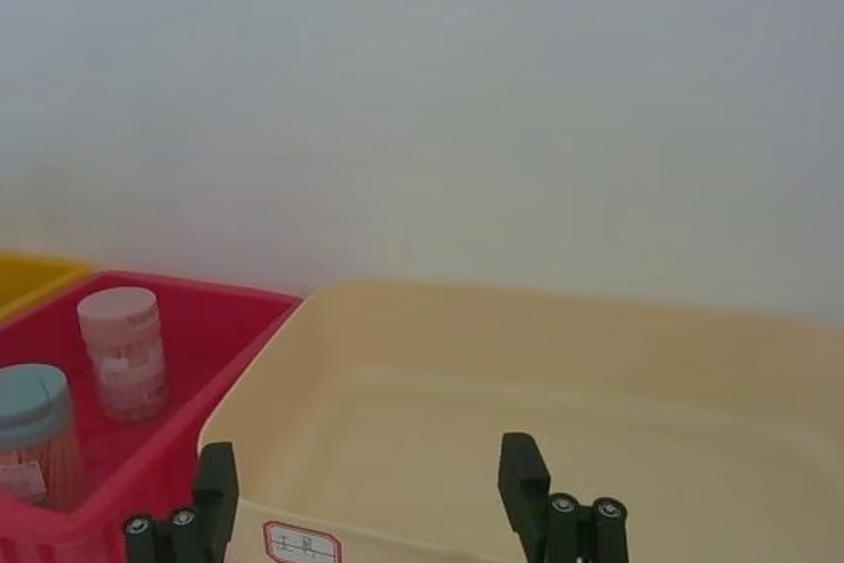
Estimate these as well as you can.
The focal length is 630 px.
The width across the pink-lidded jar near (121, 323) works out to 4.5 cm.
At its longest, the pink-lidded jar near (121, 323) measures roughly 9.0 cm.
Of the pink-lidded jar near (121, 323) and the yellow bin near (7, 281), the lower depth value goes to the pink-lidded jar.
